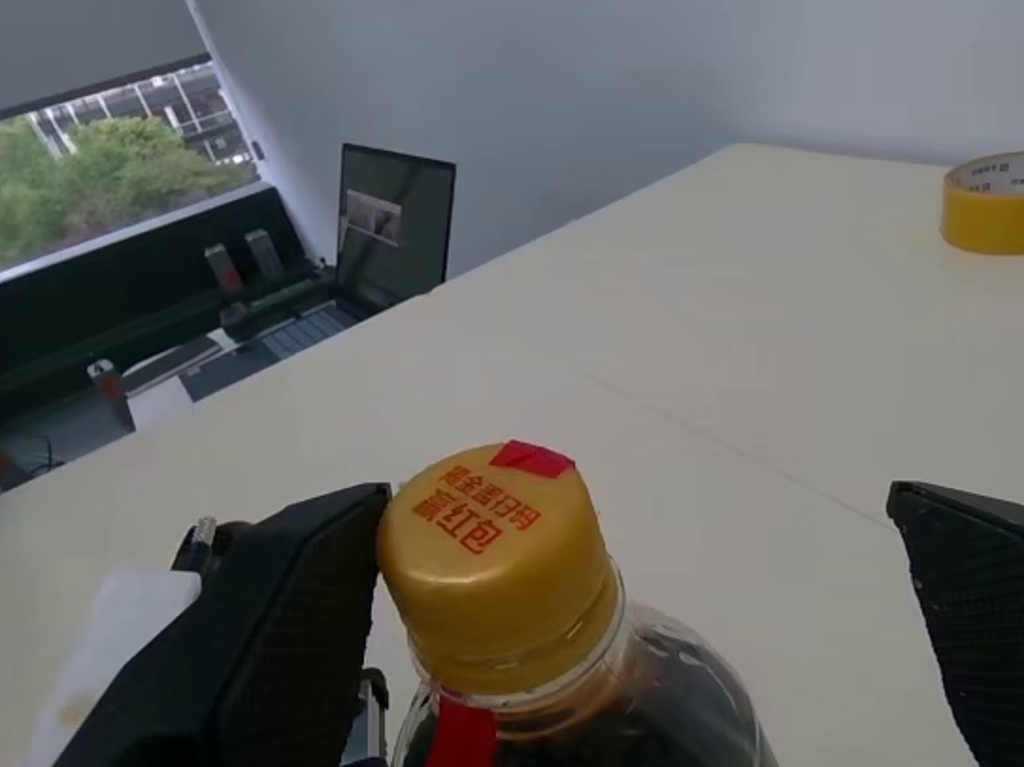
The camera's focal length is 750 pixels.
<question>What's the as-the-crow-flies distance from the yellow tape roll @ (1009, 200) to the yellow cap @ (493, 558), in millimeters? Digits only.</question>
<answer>511</answer>
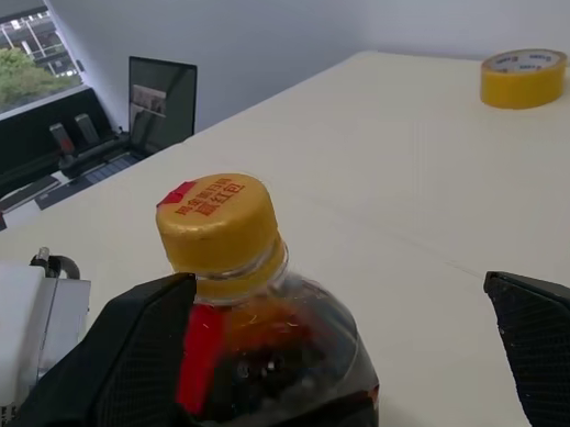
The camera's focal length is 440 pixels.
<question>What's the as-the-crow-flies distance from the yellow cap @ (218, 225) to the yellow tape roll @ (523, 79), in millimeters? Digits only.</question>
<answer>496</answer>
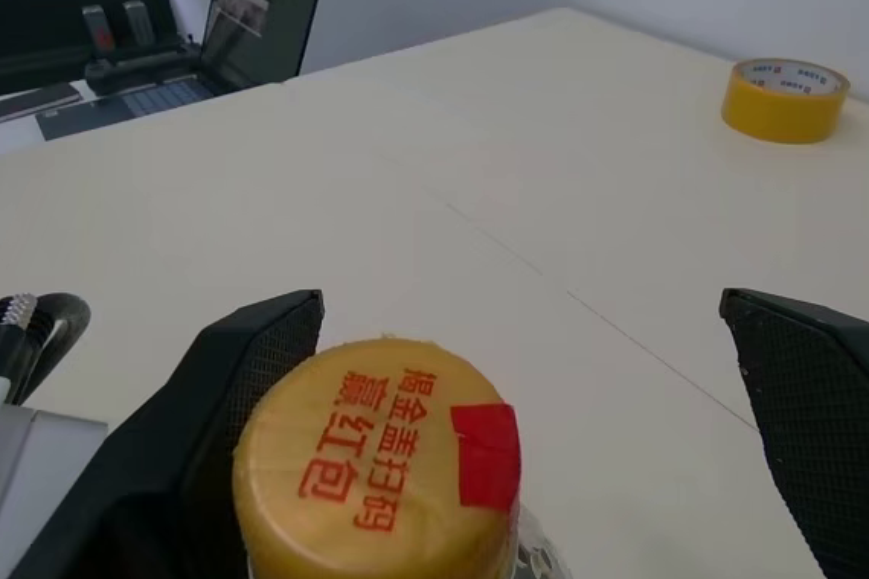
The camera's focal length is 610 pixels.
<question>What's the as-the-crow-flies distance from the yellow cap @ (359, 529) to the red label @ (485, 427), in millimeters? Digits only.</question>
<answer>18</answer>
